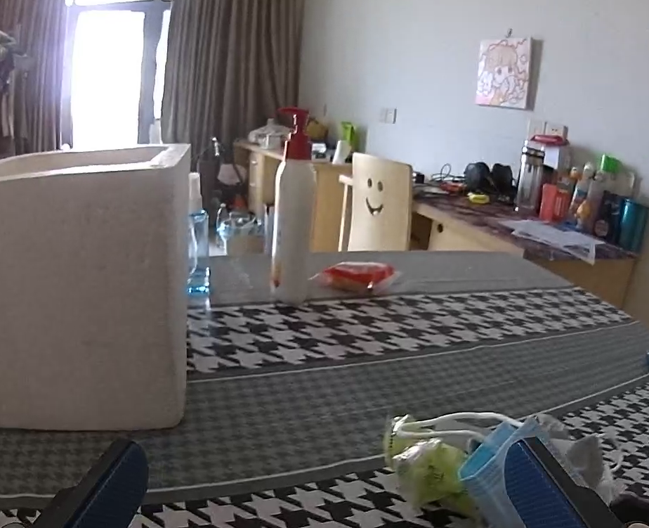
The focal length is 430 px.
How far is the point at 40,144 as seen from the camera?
9.787 ft

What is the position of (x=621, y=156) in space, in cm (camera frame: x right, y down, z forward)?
(92.5, -36.8, 110.3)

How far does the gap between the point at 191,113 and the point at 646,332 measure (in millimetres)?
3683

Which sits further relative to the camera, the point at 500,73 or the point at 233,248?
the point at 233,248

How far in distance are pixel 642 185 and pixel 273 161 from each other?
2.140 metres

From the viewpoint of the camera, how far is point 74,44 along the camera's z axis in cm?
297.5

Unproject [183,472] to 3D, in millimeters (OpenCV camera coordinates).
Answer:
(-81, 116, 216)

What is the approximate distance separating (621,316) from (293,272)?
47.4cm

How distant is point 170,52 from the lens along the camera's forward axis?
10.690 feet

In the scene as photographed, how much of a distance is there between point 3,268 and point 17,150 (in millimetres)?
3654

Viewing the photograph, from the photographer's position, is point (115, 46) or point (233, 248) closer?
point (233, 248)

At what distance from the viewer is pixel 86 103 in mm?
3217

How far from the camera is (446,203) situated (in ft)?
3.986

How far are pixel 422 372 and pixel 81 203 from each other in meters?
0.281

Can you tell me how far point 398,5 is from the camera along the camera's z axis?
217.6 cm

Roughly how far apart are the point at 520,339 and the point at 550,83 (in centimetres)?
133.1

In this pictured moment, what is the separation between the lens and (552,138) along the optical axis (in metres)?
1.281

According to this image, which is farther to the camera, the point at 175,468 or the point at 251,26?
the point at 251,26

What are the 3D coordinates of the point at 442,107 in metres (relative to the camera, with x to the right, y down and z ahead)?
(0.558, -0.759, 1.927)

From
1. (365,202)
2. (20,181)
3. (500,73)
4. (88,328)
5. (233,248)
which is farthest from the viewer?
(233,248)

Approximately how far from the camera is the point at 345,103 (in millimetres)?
2903

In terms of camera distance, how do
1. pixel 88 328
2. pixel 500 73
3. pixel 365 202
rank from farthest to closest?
pixel 500 73 → pixel 365 202 → pixel 88 328

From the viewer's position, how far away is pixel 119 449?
0.090m
